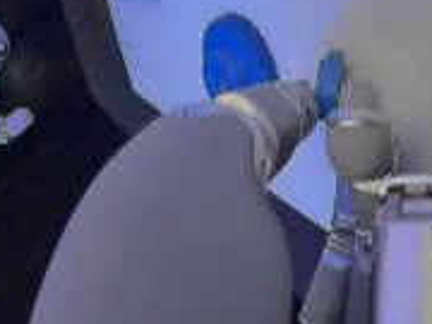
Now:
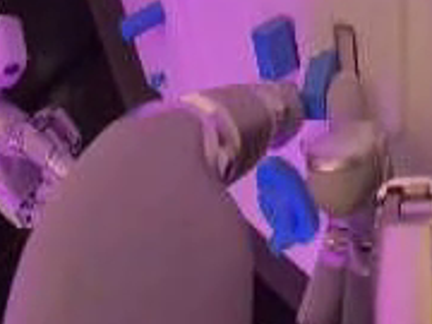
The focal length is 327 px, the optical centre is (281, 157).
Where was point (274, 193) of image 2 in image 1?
[219, 56]
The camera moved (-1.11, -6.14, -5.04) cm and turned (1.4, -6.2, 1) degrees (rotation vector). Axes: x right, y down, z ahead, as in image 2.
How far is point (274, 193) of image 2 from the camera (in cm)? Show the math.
In image 1: (219, 56)
Lens distortion: too large to triangulate
Estimated depth ≈ 23.4 cm
